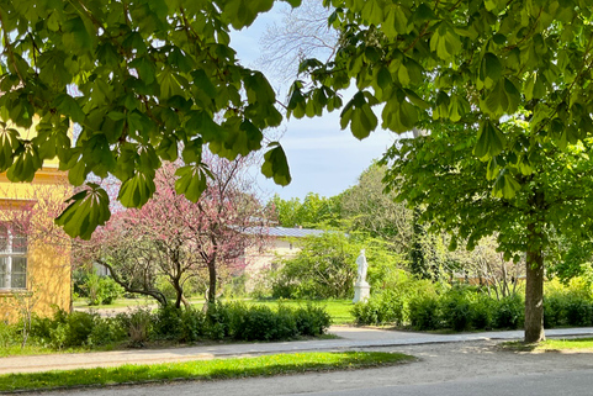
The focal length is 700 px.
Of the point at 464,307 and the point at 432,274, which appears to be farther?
the point at 432,274

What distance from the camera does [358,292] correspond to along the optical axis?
26.2 meters

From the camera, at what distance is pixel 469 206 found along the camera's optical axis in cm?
1414

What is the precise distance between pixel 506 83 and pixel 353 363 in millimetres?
9397

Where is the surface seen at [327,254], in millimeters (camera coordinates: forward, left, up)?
(30644, -1342, -2461)

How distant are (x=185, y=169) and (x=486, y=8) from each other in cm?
258

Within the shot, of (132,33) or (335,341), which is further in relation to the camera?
(335,341)

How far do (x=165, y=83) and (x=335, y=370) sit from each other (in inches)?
359

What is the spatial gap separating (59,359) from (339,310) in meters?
15.0

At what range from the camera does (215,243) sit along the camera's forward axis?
55.5ft

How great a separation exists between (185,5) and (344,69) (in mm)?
2986

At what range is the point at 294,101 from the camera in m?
4.45

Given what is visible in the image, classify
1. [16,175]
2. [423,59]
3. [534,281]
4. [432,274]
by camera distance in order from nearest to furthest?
[16,175]
[423,59]
[534,281]
[432,274]

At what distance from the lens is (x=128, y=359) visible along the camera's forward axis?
12.8 metres

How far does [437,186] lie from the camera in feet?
45.2

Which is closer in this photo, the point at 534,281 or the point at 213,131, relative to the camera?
the point at 213,131

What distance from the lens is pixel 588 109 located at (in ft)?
18.3

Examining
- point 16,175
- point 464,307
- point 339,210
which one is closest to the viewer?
point 16,175

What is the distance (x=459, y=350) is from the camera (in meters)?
14.9

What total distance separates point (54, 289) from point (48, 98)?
14322 millimetres

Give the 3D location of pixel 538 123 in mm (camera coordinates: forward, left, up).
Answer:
(5977, -2067, 633)

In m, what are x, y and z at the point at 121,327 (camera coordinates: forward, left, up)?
(15.27, 3.78, -2.79)

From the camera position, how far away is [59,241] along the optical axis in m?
16.9
